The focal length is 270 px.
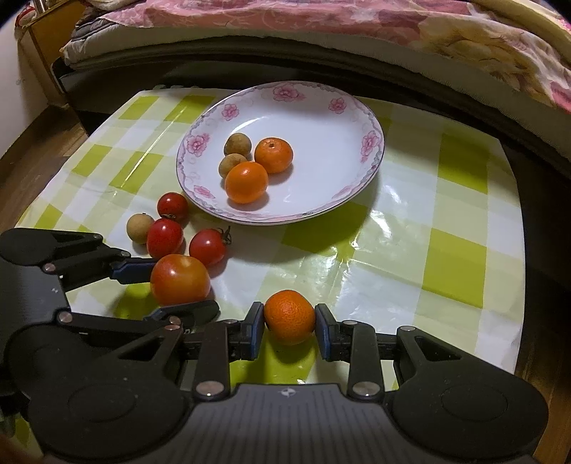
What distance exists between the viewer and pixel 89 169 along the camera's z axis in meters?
0.270

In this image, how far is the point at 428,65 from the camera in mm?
177

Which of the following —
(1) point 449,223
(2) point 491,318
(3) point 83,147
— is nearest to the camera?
(2) point 491,318

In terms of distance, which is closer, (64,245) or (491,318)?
(64,245)

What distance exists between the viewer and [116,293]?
7.65 inches

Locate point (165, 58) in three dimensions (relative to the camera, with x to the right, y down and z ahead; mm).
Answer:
(-195, -301, 310)

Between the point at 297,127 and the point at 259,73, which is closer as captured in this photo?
the point at 297,127

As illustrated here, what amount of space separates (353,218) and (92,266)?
0.189 meters

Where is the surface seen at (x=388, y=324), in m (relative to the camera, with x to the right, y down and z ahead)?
(0.068, 0.051, 0.166)

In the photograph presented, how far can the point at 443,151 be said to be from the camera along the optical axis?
0.218 meters

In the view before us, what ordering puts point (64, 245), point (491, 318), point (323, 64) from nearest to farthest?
point (64, 245), point (491, 318), point (323, 64)

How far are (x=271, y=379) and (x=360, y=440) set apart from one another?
0.428ft

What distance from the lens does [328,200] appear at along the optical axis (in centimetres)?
19.4

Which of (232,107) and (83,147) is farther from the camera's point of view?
(83,147)

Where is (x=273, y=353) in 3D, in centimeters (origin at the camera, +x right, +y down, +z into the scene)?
(-1.0, 6.9, 16.6)

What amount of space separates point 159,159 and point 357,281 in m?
0.239

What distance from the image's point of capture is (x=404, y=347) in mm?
78

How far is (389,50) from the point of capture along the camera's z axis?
18.6cm

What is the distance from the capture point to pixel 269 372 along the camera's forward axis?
0.160 metres

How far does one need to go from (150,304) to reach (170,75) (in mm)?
359

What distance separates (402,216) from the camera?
0.200 metres

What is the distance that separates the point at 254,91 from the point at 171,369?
272 millimetres

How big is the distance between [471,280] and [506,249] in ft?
0.175
